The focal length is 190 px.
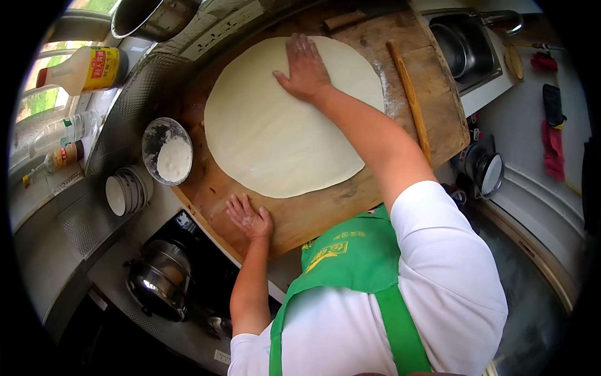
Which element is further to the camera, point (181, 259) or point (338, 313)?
point (181, 259)

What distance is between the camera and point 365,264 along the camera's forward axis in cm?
25.6

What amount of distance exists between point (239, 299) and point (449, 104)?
801mm

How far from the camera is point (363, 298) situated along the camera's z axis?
19.3 cm

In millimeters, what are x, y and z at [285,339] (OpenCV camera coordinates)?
(-26, 222, 214)

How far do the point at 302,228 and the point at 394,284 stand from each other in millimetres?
436

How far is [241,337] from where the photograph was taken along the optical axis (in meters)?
0.268

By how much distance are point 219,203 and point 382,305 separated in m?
0.526

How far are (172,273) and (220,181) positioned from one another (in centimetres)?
42.3

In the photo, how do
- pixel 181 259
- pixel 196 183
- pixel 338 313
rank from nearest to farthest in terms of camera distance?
pixel 338 313 < pixel 196 183 < pixel 181 259

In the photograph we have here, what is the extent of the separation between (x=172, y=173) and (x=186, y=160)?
66 millimetres

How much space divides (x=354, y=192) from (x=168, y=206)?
0.692m

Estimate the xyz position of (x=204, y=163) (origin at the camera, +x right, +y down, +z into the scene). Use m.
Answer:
(-0.285, -0.066, 0.504)

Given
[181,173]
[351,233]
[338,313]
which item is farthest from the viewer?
[181,173]

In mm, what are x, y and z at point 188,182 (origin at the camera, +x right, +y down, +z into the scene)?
(-359, -13, 525)

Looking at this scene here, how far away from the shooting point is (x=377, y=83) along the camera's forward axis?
42.6cm

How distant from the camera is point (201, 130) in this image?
46.3 centimetres

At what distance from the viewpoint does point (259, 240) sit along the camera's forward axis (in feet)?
1.800

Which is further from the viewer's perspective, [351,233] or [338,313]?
[351,233]

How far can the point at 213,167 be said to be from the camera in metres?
0.511

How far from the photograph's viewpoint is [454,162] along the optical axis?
1241 mm

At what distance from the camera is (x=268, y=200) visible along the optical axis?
562 mm
